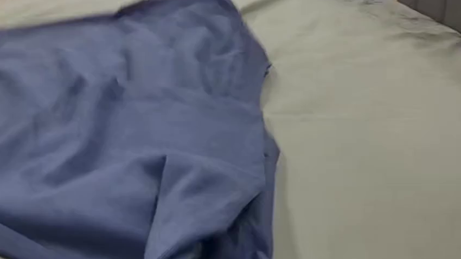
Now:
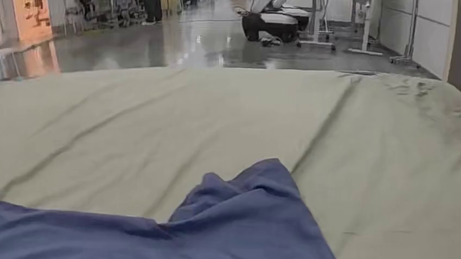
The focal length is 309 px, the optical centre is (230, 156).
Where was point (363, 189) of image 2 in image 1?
[288, 36]
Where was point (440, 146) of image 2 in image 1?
[375, 27]
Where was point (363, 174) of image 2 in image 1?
[289, 29]
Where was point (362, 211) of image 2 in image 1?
[283, 45]
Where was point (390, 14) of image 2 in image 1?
out of view
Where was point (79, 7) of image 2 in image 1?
out of view
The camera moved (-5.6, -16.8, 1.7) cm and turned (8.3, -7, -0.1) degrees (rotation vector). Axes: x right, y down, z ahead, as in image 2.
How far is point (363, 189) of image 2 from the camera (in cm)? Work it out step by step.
In image 1: (288, 36)
Lens distortion: too large to triangulate
Depth ≈ 43.4 cm
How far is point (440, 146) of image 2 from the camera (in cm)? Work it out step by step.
In image 1: (375, 27)
Lens distortion: too large to triangulate
Depth ≈ 54.2 cm
